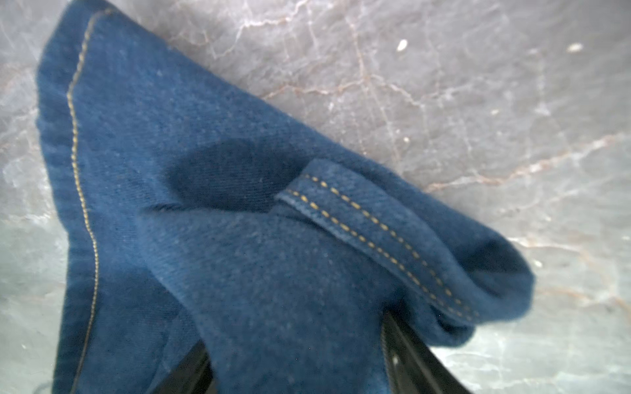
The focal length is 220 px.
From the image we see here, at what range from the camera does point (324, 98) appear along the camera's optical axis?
0.08 m

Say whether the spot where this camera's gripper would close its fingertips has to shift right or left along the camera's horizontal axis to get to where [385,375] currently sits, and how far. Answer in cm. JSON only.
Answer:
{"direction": "right", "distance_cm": 2.9}

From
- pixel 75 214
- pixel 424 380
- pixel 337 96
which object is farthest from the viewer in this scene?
pixel 75 214

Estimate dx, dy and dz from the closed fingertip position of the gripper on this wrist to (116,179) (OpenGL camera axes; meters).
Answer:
(-0.086, 0.058, -0.002)

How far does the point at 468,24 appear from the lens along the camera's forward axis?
0.07 m

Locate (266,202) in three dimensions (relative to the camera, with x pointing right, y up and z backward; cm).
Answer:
(-1.8, -0.2, -9.1)

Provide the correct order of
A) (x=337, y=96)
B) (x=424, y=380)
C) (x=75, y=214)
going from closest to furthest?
(x=424, y=380) → (x=337, y=96) → (x=75, y=214)

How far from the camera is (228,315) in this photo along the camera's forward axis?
0.06 metres

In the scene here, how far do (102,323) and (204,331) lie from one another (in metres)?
0.13

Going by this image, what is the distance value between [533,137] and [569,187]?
21 mm

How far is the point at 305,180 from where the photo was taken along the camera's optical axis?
0.247 feet

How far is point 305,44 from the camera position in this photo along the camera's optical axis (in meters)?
0.08

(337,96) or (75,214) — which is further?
(75,214)

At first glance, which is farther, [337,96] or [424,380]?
[337,96]

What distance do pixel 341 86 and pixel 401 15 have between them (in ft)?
0.09

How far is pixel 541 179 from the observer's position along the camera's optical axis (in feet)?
0.25

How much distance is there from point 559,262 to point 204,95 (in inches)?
5.63

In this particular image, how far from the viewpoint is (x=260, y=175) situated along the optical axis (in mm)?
88

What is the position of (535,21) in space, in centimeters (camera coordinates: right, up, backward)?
(6.8, 4.9, -6.6)

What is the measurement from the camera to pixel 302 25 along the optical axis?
0.08 meters

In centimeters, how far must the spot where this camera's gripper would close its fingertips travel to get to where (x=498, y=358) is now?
8.4

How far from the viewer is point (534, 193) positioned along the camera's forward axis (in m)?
0.08

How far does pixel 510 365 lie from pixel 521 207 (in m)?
0.07

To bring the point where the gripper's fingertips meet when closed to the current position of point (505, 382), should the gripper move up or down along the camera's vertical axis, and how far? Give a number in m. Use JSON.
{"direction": "down", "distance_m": 0.028}

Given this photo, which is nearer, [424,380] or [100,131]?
[424,380]

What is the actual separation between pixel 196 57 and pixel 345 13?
5.9 cm

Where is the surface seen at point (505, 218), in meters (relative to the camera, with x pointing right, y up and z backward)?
(0.073, -0.008, -0.082)
